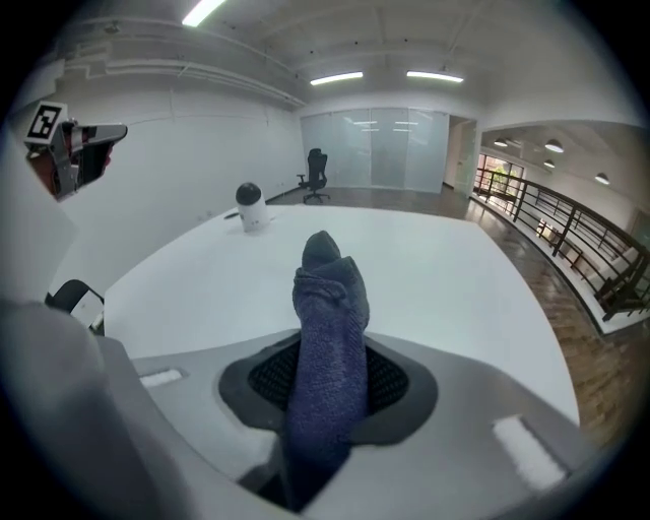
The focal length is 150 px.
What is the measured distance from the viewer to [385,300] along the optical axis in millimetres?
164

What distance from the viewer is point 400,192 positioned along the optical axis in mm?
3526

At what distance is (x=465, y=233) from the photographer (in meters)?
0.272

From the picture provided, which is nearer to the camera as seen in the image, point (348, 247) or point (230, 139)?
point (348, 247)

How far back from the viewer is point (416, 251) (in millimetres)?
235

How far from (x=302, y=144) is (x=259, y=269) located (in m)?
5.148

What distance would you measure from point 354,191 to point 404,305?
408.5 cm

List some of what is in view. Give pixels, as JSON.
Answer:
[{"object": "dark blue cloth", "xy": [328, 345]}]

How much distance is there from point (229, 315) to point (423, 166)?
4781 mm

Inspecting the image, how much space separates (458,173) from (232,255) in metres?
5.730

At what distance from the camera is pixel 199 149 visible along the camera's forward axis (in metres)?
1.761

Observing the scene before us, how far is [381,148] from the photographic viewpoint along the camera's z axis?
3442mm

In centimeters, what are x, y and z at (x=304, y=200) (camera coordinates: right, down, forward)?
(-52.3, -125.0, 327.6)

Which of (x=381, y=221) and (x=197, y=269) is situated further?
(x=381, y=221)

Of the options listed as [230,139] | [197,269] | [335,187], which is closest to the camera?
[197,269]

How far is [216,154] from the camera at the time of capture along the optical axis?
6.824 ft

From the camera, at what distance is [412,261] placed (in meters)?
0.214

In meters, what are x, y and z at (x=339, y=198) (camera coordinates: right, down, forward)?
(0.262, -1.293, 3.279)
